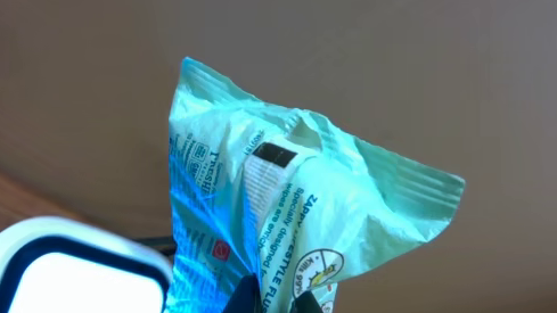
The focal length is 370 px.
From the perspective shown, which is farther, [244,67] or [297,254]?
[244,67]

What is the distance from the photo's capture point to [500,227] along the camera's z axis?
0.34 metres

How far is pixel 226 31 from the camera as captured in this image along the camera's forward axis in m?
0.19

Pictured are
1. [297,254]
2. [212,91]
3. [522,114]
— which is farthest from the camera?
[522,114]

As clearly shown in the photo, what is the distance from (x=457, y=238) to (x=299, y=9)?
10.72 inches

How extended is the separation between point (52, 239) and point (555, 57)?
0.934 ft

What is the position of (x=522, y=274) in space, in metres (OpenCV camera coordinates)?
(0.269, 0.131, 0.407)

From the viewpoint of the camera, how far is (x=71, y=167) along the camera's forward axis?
230 mm

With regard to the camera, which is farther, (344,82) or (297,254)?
(344,82)

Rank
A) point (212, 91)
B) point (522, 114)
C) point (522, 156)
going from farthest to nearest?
point (522, 156)
point (522, 114)
point (212, 91)

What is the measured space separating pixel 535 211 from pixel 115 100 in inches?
14.05

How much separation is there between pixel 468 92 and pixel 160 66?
0.19m

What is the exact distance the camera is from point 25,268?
130mm

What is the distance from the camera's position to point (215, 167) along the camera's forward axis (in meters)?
0.11

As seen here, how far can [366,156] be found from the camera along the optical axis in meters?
0.11

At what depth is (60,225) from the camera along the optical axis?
0.14 metres

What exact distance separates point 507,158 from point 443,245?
0.11 meters

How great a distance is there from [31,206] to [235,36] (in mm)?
173

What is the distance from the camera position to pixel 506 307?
17.96 inches

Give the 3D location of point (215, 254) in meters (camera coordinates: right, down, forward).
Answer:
(-0.018, 0.028, 0.107)

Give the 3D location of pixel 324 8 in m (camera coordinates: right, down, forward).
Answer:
(0.023, -0.075, 0.187)

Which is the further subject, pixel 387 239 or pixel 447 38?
pixel 447 38

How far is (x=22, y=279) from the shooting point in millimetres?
128
